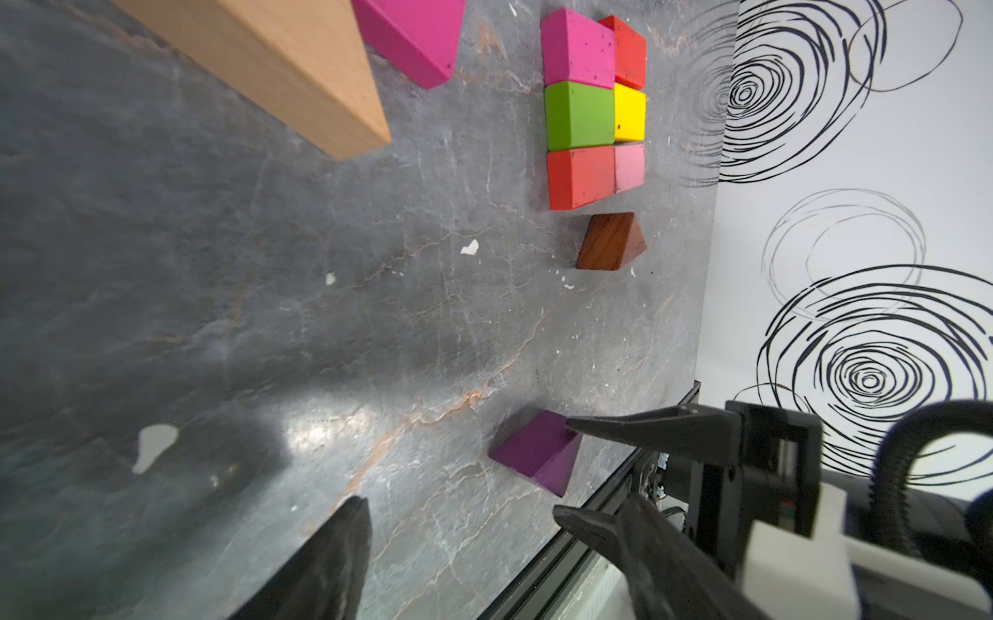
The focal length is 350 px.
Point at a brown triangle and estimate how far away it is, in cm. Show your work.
Position in the image: (612, 242)
Edges: (582, 244), (644, 239)
Size in the image = √((644 − 582)² + (244 − 239)²) = 62 px
Actual size ≈ 4.3 cm
Depth = focal length × actual size / size in the image = 350 × 4.3 / 62 = 24.3 cm
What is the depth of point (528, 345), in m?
0.201
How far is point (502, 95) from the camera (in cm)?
16.0
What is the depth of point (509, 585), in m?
0.219
